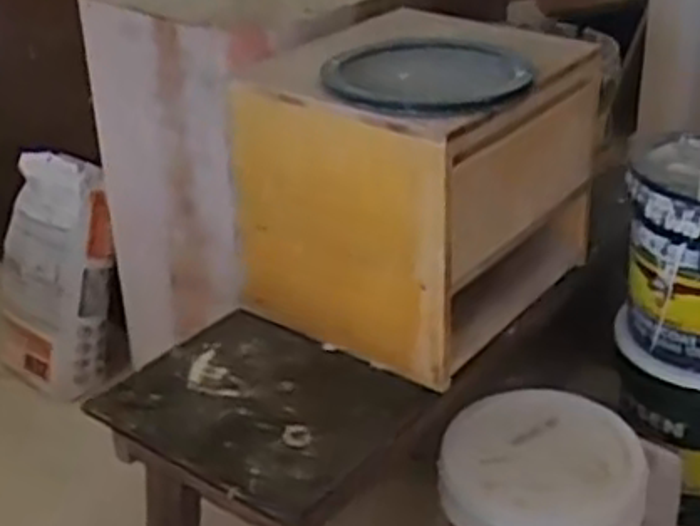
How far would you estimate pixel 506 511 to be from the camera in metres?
1.403

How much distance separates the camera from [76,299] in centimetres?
212.0

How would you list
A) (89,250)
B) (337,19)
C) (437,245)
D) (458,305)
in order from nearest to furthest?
(437,245) → (458,305) → (337,19) → (89,250)

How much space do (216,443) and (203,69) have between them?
69.7cm

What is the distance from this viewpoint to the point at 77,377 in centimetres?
219.0

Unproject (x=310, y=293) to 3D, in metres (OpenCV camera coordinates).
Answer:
(-0.062, 0.048, 1.598)

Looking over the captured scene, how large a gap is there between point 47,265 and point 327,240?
0.825 m

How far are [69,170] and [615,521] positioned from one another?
137.1 centimetres

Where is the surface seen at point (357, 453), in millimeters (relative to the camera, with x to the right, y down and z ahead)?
(11, 246, 1322)

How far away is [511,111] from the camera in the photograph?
4.294 feet

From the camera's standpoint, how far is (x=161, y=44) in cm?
178.8

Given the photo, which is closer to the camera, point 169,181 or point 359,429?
point 359,429

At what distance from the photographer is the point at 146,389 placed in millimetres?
1476

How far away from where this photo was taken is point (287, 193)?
4.975 ft

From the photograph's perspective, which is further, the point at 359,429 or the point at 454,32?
the point at 454,32

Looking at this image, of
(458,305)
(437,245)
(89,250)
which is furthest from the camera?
(89,250)

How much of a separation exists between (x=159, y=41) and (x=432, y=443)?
908 mm

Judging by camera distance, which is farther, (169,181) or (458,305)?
(169,181)

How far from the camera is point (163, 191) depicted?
6.186 feet

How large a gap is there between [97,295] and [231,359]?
0.721 meters

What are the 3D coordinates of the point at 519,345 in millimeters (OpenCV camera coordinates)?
(339, 164, 1977)

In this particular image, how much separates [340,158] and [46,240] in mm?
952

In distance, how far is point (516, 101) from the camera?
51.57 inches
